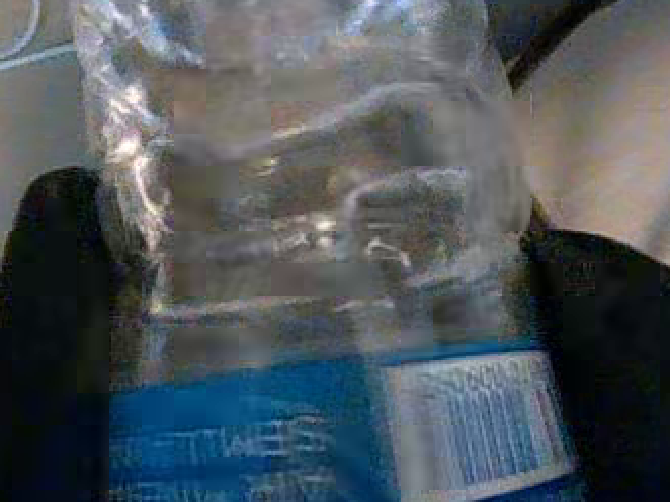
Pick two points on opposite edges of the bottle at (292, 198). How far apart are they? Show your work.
Physical size ≈ 4.4 cm
Opposite edges: (111, 212), (523, 182)
Size in pixels = √((523 − 111)² + (212 − 182)²) = 413 px
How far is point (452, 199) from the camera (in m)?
0.080
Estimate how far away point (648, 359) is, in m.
0.070
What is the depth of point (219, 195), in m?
0.078
